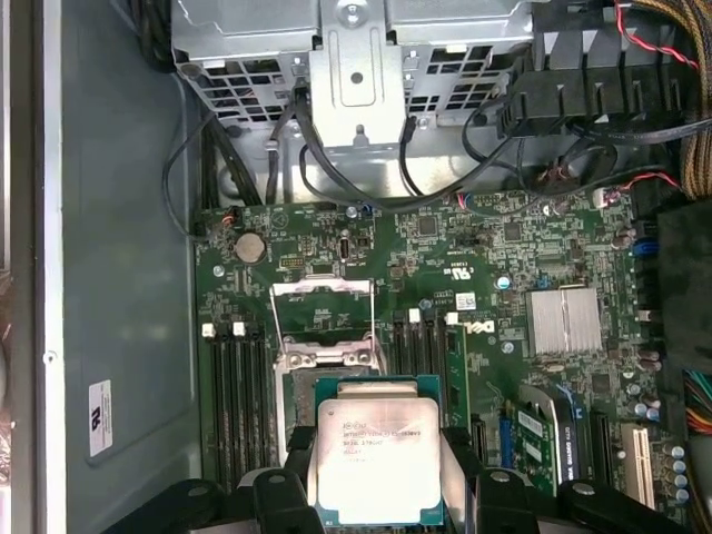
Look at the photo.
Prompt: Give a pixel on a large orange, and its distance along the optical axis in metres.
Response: I don't see a large orange.

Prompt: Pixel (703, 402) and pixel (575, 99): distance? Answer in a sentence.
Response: As the crow flies, pixel (703, 402) to pixel (575, 99) is 0.197 m.

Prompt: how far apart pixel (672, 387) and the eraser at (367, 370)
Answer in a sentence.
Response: No eraser in view, so I can't say.

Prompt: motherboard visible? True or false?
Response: True.

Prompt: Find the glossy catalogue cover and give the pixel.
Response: I don't see the glossy catalogue cover anywhere in the frame.

